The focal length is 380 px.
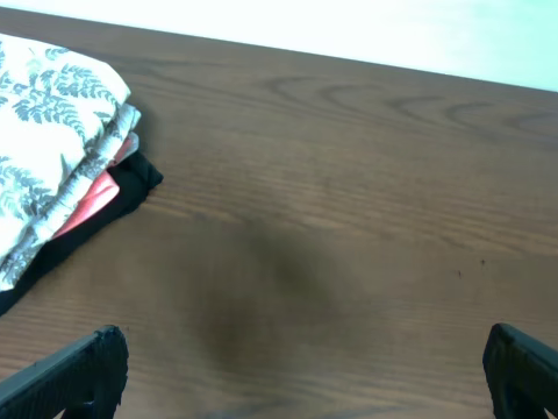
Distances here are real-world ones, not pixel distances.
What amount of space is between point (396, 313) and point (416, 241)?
0.318 feet

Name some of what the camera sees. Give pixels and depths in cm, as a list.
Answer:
- coral-pink garment (99, 191): 36.7 cm
- black garment (129, 185): 40.2 cm

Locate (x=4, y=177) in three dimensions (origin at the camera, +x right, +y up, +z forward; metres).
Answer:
(-0.201, 0.023, 0.285)

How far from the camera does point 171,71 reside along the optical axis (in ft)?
1.879

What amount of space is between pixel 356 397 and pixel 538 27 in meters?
0.604

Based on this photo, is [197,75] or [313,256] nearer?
[313,256]

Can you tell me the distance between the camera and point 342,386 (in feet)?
1.142

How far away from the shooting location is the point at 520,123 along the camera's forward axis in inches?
23.00

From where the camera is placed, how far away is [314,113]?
55.1 cm

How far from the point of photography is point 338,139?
52.6 centimetres

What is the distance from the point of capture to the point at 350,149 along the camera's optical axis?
51.8cm

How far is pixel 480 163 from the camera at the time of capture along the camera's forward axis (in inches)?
20.71

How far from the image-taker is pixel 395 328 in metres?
0.383

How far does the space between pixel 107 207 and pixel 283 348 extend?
22.9cm

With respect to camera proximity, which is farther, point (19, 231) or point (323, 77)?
point (323, 77)

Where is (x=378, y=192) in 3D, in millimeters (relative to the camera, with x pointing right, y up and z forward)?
(128, 22, 480)

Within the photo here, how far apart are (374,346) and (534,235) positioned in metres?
0.270

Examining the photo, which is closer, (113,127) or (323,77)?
(113,127)
